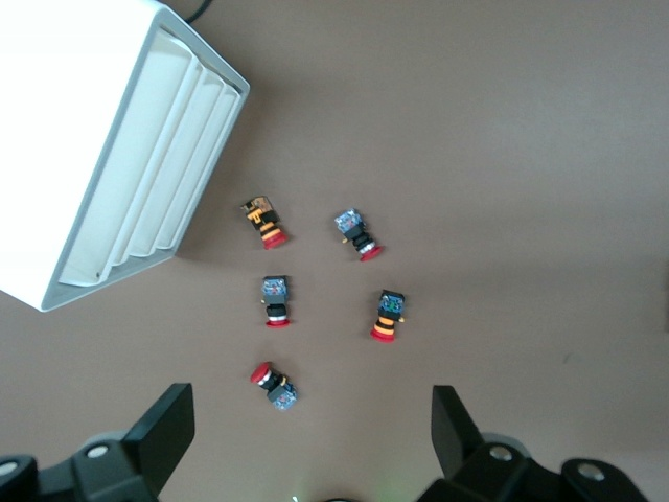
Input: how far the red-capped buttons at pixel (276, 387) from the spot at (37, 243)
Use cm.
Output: Approximately 41.2 centimetres.
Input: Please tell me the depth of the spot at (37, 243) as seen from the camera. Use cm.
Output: Maybe 34.8 centimetres.
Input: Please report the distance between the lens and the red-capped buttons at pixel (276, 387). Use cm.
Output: The red-capped buttons at pixel (276, 387) sits about 65.3 centimetres away.
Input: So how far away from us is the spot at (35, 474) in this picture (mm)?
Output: Its depth is about 103 millimetres.
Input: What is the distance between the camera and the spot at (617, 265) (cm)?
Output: About 62.6 centimetres.
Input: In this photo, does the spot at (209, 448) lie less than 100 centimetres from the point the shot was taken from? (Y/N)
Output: Y
